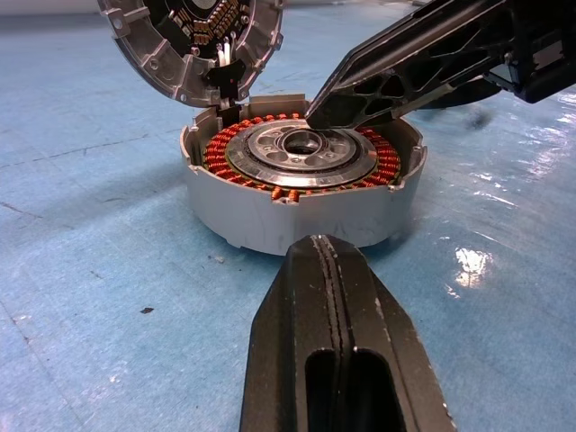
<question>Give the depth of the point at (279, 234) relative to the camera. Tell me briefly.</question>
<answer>Depth: 11.7cm.</answer>
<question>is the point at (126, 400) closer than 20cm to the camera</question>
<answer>yes</answer>
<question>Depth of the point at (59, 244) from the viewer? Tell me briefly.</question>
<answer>Depth: 13.1cm.</answer>
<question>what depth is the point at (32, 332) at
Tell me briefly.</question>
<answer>Close to 10.1cm.</answer>
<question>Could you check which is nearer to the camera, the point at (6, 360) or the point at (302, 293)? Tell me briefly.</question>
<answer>Looks like the point at (302, 293).</answer>
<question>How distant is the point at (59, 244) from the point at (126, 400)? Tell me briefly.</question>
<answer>Just about 7.2cm.</answer>
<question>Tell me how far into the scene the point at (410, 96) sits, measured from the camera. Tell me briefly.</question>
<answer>12.6cm, roughly.</answer>
